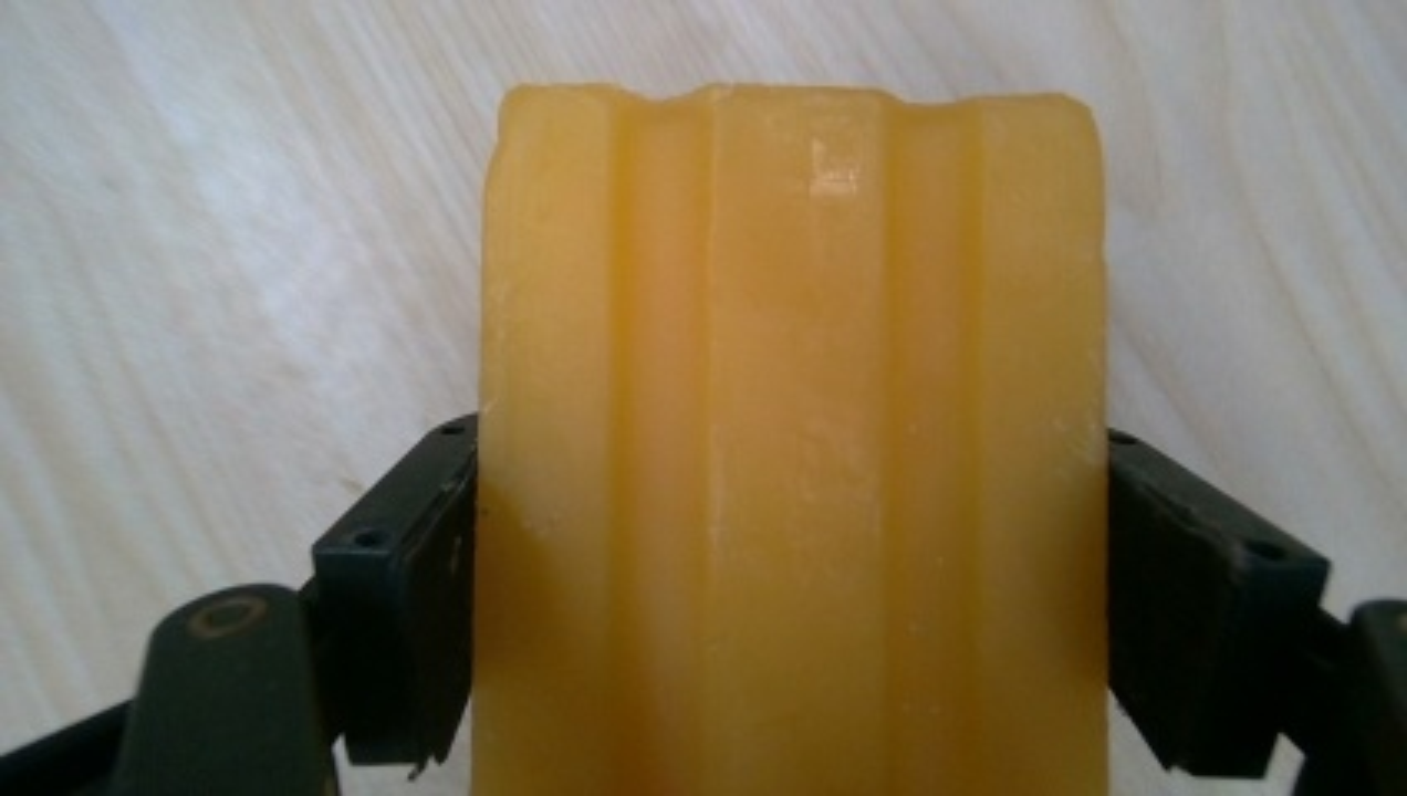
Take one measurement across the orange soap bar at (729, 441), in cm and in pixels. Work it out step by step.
Actual span ≈ 6.6 cm
Edges: (482, 441), (1103, 441)
Apparent span = 1103 - 482 = 621 px
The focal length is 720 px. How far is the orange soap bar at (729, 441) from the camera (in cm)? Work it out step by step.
Distance = focal length × actual span / apparent span = 720 × 6.6 / 621 = 7.7 cm
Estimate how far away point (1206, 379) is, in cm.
12.0
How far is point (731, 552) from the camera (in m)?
0.074
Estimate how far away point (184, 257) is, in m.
0.113
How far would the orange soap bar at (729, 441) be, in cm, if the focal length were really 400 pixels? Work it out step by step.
Distance = focal length × actual span / apparent span = 400 × 6.6 / 621 = 4.3 cm
